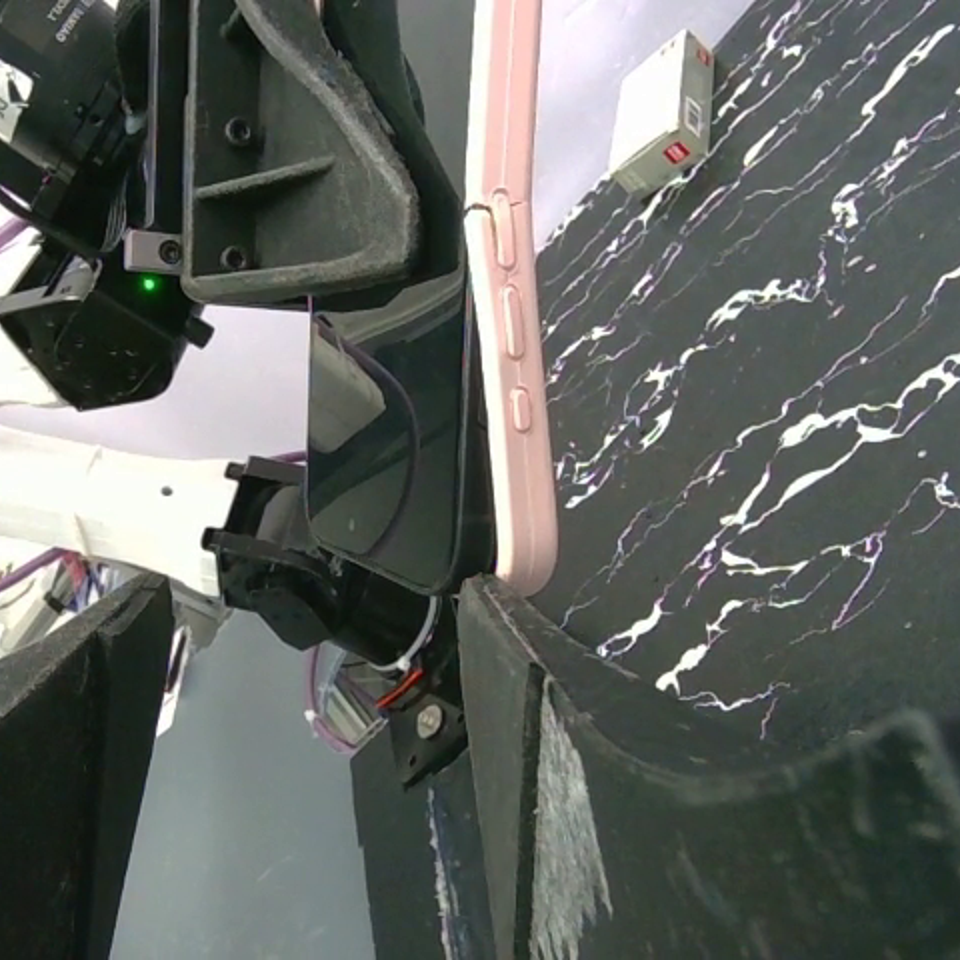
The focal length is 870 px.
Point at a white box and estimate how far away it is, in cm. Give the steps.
Position in the image: (663, 125)
Edge pixels: (618, 111), (710, 114)
Size in pixels = √((710 - 618)² + (114 - 111)²) = 92 px
Physical size ≈ 6.3 cm
Depth = focal length × physical size / size in pixels = 870 × 6.3 / 92 = 59.6 cm
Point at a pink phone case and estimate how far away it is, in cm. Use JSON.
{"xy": [493, 279], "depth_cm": 13.6}
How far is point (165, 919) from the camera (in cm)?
63.8
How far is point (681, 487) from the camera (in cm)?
42.1
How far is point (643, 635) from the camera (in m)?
0.394
